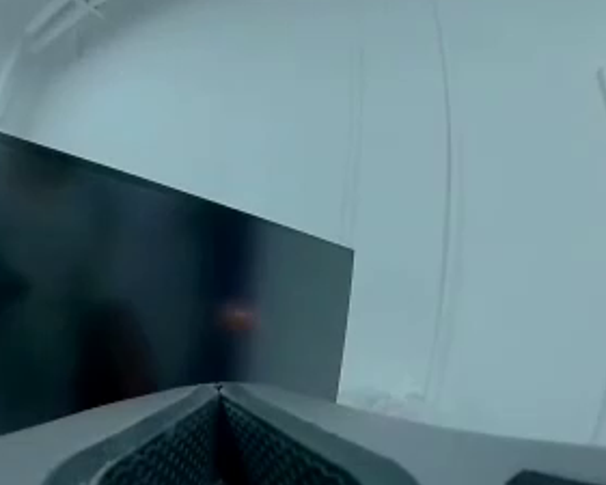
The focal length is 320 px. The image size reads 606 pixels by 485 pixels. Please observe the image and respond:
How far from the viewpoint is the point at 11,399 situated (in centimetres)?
15.1

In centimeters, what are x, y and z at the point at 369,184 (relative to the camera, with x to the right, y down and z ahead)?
(22.9, -19.5, 111.6)

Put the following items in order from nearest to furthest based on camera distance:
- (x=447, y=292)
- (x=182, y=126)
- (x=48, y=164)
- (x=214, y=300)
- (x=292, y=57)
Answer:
(x=48, y=164) → (x=214, y=300) → (x=447, y=292) → (x=292, y=57) → (x=182, y=126)

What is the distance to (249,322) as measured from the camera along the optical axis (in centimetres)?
35.3

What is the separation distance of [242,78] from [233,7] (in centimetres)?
53.6

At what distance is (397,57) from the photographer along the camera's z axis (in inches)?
44.63

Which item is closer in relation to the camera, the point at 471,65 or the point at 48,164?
the point at 48,164

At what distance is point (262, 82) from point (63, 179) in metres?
1.354

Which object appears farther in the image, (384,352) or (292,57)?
(292,57)

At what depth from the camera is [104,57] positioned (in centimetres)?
200.5

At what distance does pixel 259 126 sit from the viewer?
1.326 m

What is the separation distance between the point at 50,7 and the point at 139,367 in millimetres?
2932

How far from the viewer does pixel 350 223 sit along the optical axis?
3.685 ft

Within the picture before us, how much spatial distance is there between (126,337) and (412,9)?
146.0 cm

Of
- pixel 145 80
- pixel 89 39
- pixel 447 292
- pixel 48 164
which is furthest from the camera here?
pixel 89 39

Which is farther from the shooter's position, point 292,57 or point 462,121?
point 292,57

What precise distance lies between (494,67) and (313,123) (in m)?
0.672

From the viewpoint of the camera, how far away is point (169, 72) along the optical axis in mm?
1634

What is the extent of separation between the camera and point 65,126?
205.3 centimetres

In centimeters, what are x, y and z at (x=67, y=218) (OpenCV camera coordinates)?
(-16.0, -1.5, 18.6)

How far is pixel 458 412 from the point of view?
2.964 ft

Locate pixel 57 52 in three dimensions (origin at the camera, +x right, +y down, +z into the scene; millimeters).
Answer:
(-2402, -1970, 2384)

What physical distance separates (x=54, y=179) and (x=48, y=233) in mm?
38
